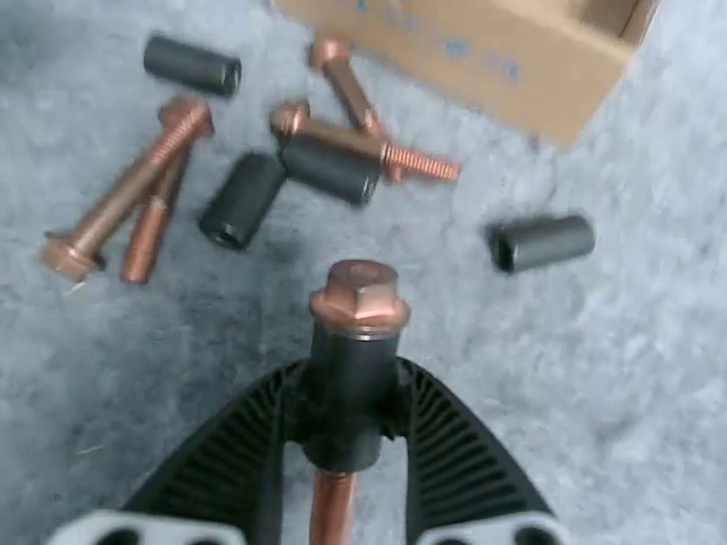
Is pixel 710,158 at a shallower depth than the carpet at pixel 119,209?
no
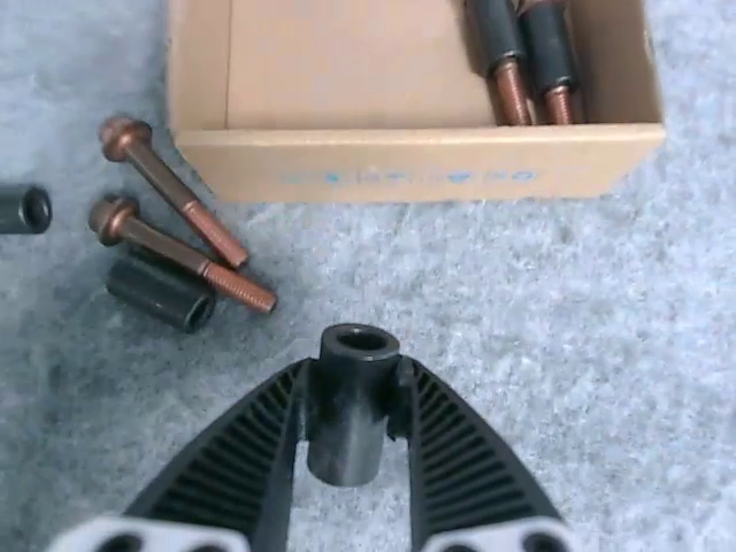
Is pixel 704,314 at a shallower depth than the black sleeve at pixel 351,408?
no
